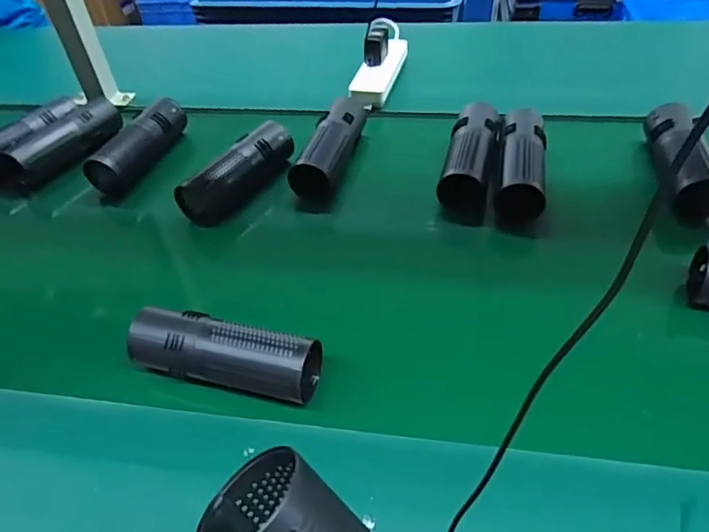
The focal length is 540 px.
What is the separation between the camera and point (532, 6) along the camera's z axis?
1662 millimetres

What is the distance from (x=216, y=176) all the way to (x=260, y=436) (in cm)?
32.9

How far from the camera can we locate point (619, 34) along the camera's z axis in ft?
4.428

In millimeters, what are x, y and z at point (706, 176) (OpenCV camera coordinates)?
(379, -97, 585)

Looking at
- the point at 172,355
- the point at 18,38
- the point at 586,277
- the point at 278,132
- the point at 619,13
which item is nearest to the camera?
the point at 172,355

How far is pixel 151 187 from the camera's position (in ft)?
2.510

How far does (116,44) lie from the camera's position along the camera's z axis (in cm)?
89.5

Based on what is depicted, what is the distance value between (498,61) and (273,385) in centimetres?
134.2

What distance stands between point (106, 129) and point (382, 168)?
1.372 ft

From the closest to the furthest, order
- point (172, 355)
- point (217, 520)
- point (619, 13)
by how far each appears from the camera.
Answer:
point (217, 520)
point (172, 355)
point (619, 13)

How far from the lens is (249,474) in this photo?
245 mm

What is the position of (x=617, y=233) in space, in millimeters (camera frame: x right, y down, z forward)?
(314, -39, 645)

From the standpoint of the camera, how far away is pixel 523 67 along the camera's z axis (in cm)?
148.4

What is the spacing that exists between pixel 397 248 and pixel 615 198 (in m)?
0.268

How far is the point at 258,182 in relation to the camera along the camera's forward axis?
27.06 inches

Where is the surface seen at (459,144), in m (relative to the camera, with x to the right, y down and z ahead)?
(0.128, -0.149, 0.660)

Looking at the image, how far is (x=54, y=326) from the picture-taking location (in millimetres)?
1019

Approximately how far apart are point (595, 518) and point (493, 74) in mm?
1362

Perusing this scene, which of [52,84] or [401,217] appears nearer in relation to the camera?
[401,217]

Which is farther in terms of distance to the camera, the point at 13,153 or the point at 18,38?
the point at 18,38

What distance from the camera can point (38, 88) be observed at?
1.414 metres

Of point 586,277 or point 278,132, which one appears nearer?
point 586,277

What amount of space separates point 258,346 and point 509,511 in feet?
0.734
